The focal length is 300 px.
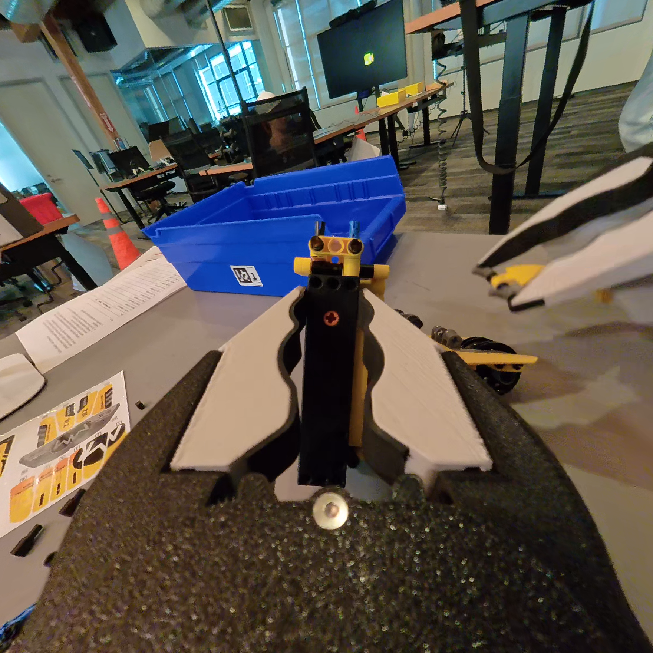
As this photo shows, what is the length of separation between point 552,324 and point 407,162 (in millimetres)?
4368

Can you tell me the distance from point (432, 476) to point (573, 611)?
26 mm

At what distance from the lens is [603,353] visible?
202mm

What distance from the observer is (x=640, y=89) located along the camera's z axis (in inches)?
44.66

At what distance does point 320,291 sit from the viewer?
132 mm

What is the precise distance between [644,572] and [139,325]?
489mm

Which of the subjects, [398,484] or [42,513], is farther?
[42,513]

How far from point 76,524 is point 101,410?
0.945 ft

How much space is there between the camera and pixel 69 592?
4.7 centimetres

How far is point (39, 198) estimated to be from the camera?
1270 millimetres

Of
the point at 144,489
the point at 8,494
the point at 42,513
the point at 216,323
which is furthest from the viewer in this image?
the point at 216,323

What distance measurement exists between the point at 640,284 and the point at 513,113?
1412 mm

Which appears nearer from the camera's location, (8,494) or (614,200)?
(614,200)

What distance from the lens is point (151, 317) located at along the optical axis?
419mm

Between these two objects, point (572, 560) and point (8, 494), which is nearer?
point (572, 560)

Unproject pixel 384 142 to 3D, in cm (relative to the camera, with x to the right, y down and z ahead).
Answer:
(70.5, -224.3, 358.7)

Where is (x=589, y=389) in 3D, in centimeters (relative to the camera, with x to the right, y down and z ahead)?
(16.5, 3.9, 18.5)

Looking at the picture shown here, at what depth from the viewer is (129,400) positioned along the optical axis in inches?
11.36

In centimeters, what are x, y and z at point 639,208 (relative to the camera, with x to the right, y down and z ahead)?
(18.4, -7.0, 17.0)

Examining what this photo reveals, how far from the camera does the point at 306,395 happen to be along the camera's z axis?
0.14 m

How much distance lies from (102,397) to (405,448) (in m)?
0.34

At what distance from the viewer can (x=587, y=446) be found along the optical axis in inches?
6.34

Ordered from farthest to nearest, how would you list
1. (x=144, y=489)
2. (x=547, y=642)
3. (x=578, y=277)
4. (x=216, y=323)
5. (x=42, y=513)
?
(x=216, y=323)
(x=42, y=513)
(x=578, y=277)
(x=144, y=489)
(x=547, y=642)
